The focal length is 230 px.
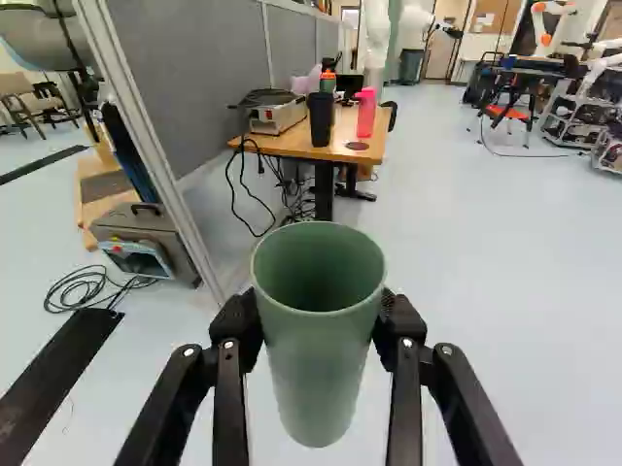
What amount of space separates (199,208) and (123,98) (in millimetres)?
389

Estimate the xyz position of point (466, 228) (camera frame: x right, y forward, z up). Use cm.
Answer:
(103.9, 166.0, 9.0)

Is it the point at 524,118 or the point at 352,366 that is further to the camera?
the point at 524,118

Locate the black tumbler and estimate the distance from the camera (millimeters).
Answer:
[322,118], 814 millimeters

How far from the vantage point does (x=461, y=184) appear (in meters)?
2.19

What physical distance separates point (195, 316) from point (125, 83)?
36.65 inches

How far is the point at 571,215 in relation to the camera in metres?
1.81

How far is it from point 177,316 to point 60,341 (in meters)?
0.51

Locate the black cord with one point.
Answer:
(250, 193)

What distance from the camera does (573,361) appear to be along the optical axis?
37.60 inches

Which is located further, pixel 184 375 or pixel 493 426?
pixel 184 375

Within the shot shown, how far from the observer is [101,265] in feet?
4.48

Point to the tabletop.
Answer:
(282, 144)

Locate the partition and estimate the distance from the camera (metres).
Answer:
[213, 87], 0.848 metres

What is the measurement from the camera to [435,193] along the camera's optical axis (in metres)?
2.05

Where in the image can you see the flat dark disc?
(357, 146)

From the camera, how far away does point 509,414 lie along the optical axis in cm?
81.8

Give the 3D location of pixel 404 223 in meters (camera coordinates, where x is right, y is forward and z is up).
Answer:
(0.613, 1.696, 0.127)

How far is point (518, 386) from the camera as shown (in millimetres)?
884

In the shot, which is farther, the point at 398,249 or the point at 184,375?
the point at 398,249

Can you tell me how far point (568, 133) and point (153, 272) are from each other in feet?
15.71

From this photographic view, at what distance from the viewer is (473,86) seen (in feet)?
16.12

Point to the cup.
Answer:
(318, 349)
